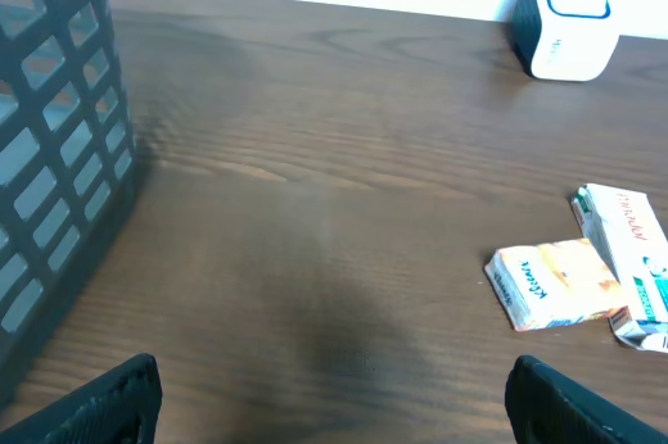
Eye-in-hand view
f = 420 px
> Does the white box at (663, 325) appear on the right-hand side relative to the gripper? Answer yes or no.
yes
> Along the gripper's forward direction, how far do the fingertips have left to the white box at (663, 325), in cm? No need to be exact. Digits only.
14
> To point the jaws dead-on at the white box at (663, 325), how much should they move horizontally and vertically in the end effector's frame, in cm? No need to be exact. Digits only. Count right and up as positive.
[21, -9]
